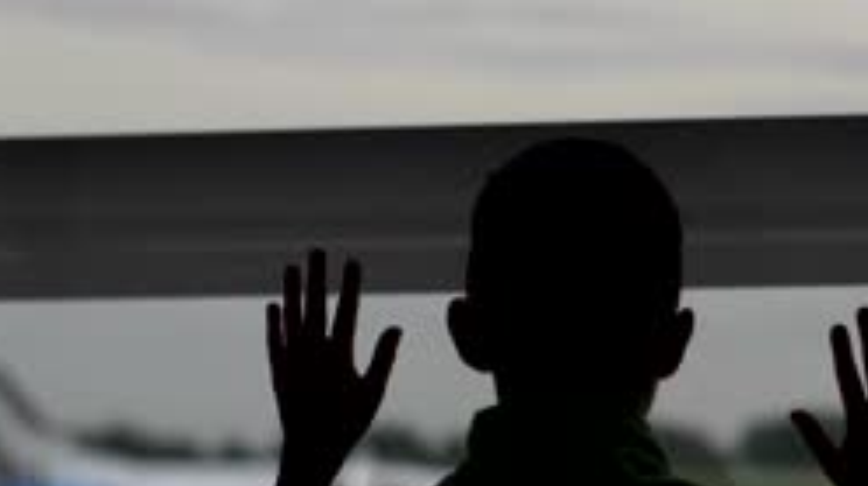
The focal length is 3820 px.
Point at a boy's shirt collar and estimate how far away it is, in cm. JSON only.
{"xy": [565, 438], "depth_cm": 281.5}
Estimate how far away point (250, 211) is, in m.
3.422
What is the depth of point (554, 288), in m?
2.842
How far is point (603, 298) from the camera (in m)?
2.842
